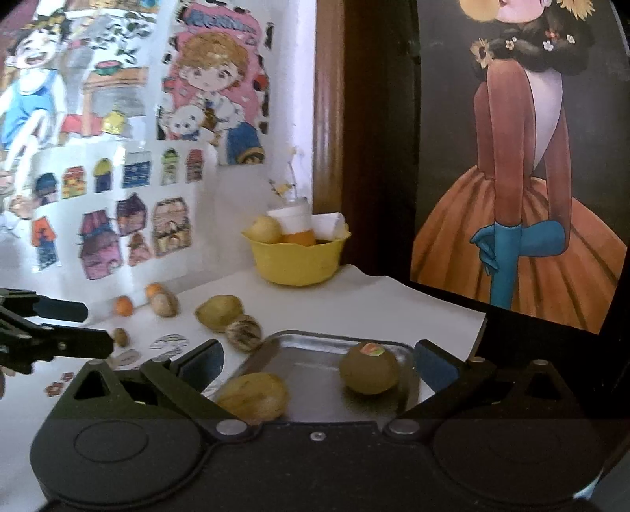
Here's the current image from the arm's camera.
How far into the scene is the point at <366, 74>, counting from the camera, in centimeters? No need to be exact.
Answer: ~60 cm
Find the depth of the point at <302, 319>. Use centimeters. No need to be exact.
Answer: ~46 cm
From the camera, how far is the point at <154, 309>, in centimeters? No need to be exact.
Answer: ~44 cm
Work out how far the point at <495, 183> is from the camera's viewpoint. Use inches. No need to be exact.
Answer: ~23 in
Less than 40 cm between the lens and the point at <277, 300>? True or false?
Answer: False
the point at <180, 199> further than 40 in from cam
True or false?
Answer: False
